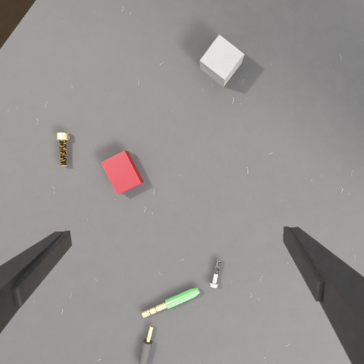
How far does the bolt at (215,275) sit from the plug at (172,301) (mm)?
About 55 mm
What is the depth value of the block at (122,172) (mm)?
About 350 mm
How far does point (274,75) sit from the block at (122,172) (mm)?
About 189 mm
